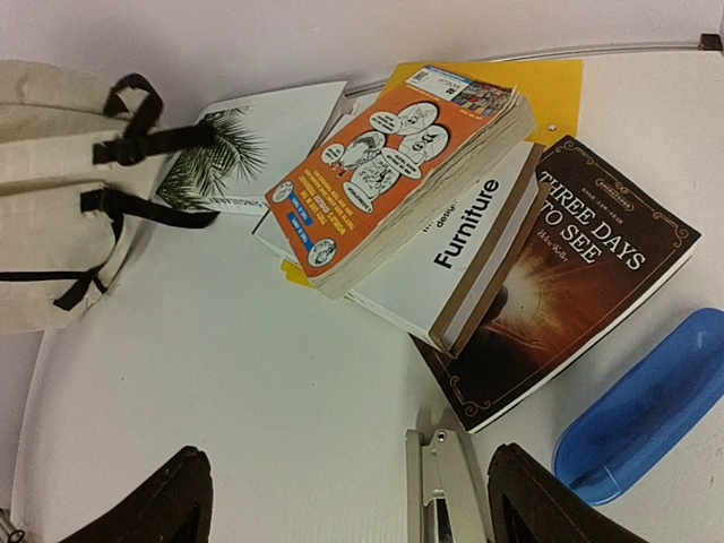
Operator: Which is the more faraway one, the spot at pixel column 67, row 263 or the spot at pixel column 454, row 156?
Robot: the spot at pixel column 67, row 263
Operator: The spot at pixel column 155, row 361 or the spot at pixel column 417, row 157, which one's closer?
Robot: the spot at pixel column 417, row 157
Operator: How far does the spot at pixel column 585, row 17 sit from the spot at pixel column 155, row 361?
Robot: roughly 65.7 cm
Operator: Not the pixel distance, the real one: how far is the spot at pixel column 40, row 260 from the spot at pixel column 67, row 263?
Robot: roughly 4.0 cm
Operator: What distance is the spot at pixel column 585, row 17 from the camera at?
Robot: roughly 34.2 cm
